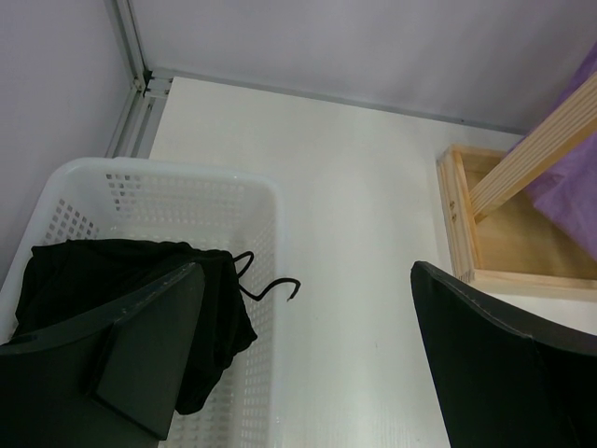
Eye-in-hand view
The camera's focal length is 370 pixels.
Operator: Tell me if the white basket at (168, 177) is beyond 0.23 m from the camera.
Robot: Yes.
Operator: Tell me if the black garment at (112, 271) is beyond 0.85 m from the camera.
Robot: No.
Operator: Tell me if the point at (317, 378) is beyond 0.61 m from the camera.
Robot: No.
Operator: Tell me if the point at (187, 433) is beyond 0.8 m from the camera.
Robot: No.
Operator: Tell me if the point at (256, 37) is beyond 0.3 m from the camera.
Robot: Yes.
